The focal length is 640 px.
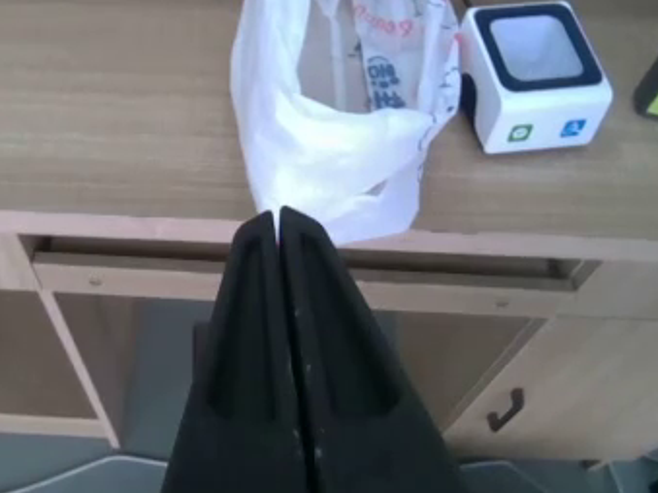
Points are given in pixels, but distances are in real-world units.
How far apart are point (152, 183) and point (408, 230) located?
8.04 inches

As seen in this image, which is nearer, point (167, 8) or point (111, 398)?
point (167, 8)

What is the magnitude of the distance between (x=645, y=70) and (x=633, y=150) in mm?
113

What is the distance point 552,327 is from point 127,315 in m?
0.657

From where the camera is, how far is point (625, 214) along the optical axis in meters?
0.566

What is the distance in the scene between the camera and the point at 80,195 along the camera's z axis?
490 millimetres

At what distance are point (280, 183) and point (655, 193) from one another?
331 mm

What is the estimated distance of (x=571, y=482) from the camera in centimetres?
117.4

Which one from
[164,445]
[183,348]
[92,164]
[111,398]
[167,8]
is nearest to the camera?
[92,164]

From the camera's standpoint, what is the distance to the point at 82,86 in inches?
22.13

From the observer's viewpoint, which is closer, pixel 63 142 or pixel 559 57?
pixel 63 142

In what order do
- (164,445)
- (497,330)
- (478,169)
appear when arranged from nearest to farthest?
(478,169) < (497,330) < (164,445)

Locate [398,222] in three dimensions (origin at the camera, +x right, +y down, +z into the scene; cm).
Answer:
(4.9, -1.7, 50.1)

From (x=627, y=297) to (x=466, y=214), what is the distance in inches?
8.40

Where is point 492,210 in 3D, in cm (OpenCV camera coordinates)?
(12.5, -2.8, 54.7)

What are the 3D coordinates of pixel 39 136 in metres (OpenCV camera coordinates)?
(-0.244, -0.093, 0.519)

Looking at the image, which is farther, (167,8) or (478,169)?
(167,8)

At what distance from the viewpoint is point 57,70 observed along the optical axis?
1.863 ft

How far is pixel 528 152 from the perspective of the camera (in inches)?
23.23

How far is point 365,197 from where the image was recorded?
1.574 ft

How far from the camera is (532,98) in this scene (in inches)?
21.61

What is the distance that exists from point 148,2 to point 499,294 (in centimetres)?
44.7

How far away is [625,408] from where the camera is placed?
0.909 meters
